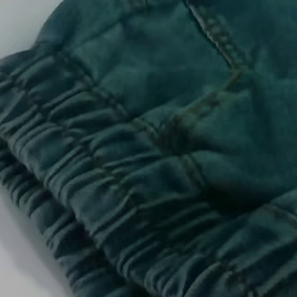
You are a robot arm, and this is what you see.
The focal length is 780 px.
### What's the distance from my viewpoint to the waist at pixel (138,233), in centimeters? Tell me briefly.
The distance between the lens and the waist at pixel (138,233) is 24.8 centimeters.

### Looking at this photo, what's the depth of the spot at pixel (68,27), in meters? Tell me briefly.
In camera coordinates, the spot at pixel (68,27) has a depth of 0.315 meters.

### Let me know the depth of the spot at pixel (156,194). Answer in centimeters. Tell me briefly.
Relative to the camera, the spot at pixel (156,194) sits at a depth of 25.8 centimeters.

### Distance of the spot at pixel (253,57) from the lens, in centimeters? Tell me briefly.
From the lens, the spot at pixel (253,57) is about 32.9 centimeters away.

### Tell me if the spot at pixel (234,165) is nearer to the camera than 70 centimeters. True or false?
true

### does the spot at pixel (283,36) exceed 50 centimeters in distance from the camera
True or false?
false

